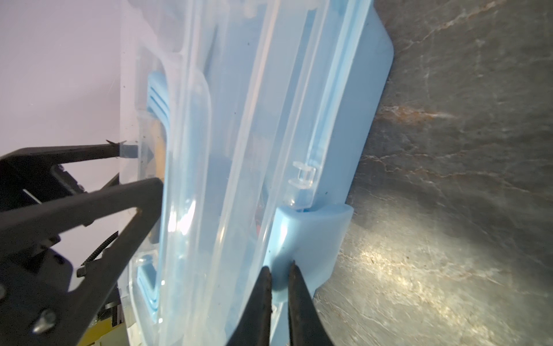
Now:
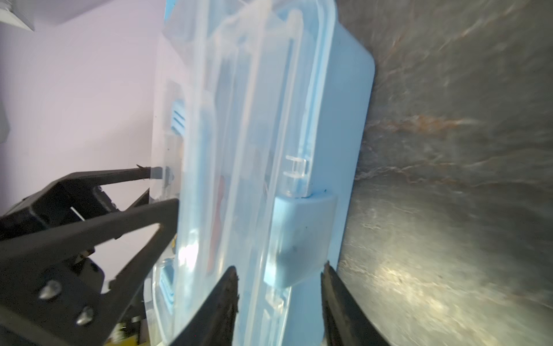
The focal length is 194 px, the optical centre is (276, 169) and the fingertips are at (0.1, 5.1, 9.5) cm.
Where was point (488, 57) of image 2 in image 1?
[467, 52]
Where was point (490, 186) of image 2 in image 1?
[457, 177]
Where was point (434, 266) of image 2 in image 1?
[403, 248]
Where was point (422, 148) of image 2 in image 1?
[400, 138]
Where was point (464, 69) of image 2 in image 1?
[444, 62]
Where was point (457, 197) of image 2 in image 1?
[428, 186]
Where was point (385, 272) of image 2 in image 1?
[359, 254]
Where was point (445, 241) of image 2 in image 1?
[414, 226]
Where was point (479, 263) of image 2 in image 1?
[442, 246]
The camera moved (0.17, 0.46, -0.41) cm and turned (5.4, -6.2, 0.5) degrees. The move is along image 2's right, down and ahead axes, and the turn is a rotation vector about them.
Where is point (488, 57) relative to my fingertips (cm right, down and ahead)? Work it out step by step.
In image 1: (467, 52)
Lens distortion: small
Without the rotation = (467, 52) rotated by (-5.4, 6.2, -0.5) degrees = (500, 62)
Disparity in x = 500 − 488 = 12 px
Pixels from centre = 500 − 276 = 224 px
Depth = (focal length × move right − pixels from centre × move ahead) / disparity = (194 × 0.17 − 224 × (-0.41)) / 12 = (32.98 − (-91.84)) / 12 = 124.82 / 12 = 10.4 cm
Right of the camera ≈ 11.4 cm
Down from the camera ≈ -5.6 cm
From the fingertips = (right, down, depth) − fingertips = (11.4, -5.6, 10.4) − (0.1, 5.1, 9.5) = (11.3, -10.7, 0.9) cm
If I closed now, would that point be between the fingertips? no
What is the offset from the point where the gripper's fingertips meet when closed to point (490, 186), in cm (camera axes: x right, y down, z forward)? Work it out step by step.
In image 1: (457, 177)
Lens distortion: small
Without the rotation = (457, 177) rotated by (-5.4, 6.2, -0.5) degrees = (503, 196)
Disparity in x = 503 − 490 = 13 px
Pixels from centre = 503 − 276 = 227 px
Depth = (focal length × move right − pixels from centre × move ahead) / disparity = (194 × 0.17 − 227 × (-0.41)) / 13 = (32.98 − (-93.07)) / 13 = 126.05 / 13 = 9.7 cm
Right of the camera = (x − centre x) × depth / focal length = (490 − 276) × 9.7 / 194 = 10.7 cm
Down from the camera = (y − centre y) × depth / focal length = (186 − 169) × 9.7 / 194 = 0.8 cm
From the fingertips = (right, down, depth) − fingertips = (10.7, 0.8, 9.7) − (0.1, 5.1, 9.5) = (10.6, -4.3, 0.2) cm
If I closed now, would that point be between the fingertips? no
